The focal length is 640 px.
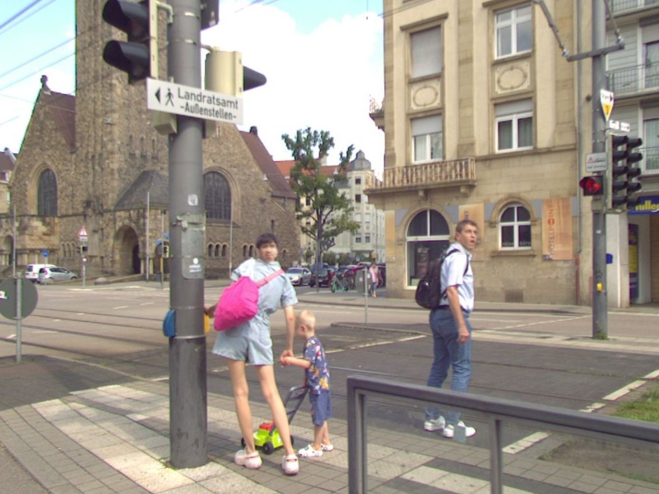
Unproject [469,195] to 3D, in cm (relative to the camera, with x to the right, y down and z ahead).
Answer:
(560, -199, 2575)

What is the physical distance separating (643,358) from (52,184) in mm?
71375

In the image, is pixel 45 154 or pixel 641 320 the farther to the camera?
pixel 45 154

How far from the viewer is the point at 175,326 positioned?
15192mm

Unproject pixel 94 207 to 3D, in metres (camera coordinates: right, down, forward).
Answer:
(-23.40, -3.81, 64.33)

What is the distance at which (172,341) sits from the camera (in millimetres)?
12094

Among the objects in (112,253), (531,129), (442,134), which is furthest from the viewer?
(112,253)

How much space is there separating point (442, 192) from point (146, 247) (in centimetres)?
3864

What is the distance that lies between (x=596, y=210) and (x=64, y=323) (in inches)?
690

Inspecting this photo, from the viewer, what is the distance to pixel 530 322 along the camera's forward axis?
643 inches

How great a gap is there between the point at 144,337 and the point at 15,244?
66440mm

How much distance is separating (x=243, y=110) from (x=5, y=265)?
73.5 meters

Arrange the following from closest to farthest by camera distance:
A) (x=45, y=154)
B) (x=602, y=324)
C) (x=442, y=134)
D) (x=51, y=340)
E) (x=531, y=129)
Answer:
(x=51, y=340) < (x=602, y=324) < (x=531, y=129) < (x=442, y=134) < (x=45, y=154)

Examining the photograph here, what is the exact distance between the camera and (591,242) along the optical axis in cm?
2269

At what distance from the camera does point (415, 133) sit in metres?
27.8

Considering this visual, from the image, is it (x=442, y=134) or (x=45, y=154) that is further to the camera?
(x=45, y=154)

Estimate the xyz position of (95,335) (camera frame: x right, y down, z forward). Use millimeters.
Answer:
(-4938, 1807, 13586)

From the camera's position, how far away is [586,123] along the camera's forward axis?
22.8m

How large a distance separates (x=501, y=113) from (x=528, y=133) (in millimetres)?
1303

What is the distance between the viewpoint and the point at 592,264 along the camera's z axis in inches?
891

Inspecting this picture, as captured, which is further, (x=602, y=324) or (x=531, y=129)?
(x=531, y=129)

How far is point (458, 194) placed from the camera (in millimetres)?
26052

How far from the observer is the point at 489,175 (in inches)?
990
